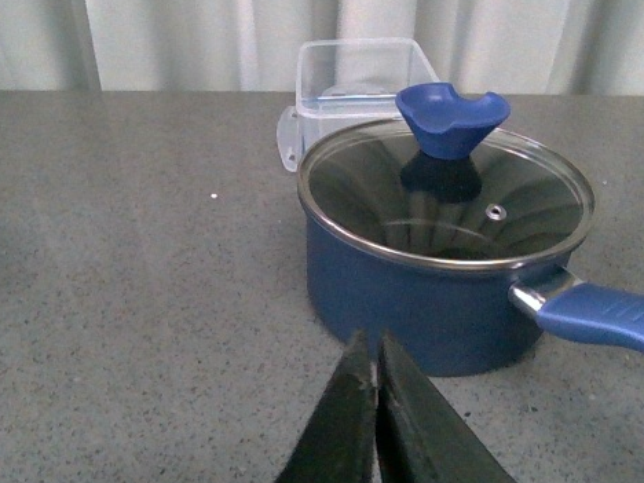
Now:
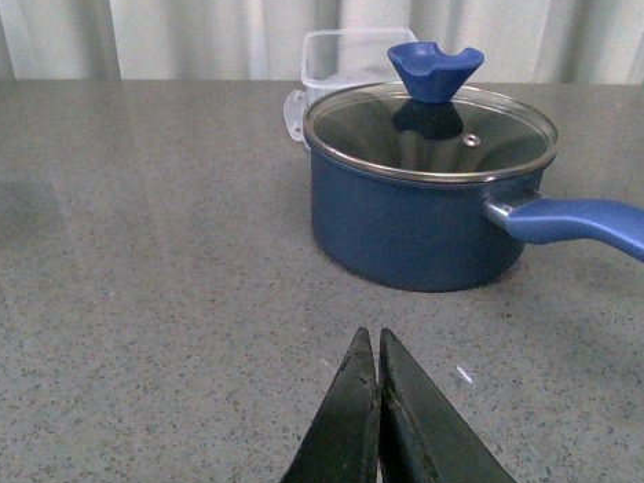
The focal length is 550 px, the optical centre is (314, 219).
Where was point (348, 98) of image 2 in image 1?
[348, 138]
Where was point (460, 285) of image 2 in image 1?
[477, 369]
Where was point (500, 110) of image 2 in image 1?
[523, 154]
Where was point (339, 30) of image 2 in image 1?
[337, 40]
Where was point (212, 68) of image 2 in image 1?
[199, 76]
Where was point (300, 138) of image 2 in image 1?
[295, 167]
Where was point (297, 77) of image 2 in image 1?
[292, 89]
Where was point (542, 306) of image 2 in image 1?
[572, 395]
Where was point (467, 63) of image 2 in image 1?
[489, 119]
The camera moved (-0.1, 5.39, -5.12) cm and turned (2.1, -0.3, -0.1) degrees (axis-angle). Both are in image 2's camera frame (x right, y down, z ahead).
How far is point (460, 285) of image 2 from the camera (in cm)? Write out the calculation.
Match in image 1: (477, 369)
Lens distortion: small
With the camera's turn undone = (477, 369) rotated by (-2.1, 0.3, 0.1) degrees = (482, 391)
Parallax in y = 391 - 285 = 106 px
Pixels from centre = 391 - 219 = 172 px
Depth = (focal length × move down - pixels from centre × move ahead) / parallax = (550 × 5.39 - 172 × (-5.12)) / 106 = (2964.5 - (-880.64)) / 106 = 3845.14 / 106 = 36.3 cm
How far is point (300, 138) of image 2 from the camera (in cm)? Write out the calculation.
Match in image 1: (295, 167)
Lens distortion: small
With the camera's turn undone = (295, 167) rotated by (-2.1, 0.3, 0.1) degrees = (298, 187)
Parallax in y = 187 - 138 = 49 px
Pixels from centre = 187 - 219 = -32 px
Depth = (focal length × move down - pixels from centre × move ahead) / parallax = (550 × 5.39 - (-32) × (-5.12)) / 49 = (2964.5 - 163.84) / 49 = 2800.66 / 49 = 57.2 cm
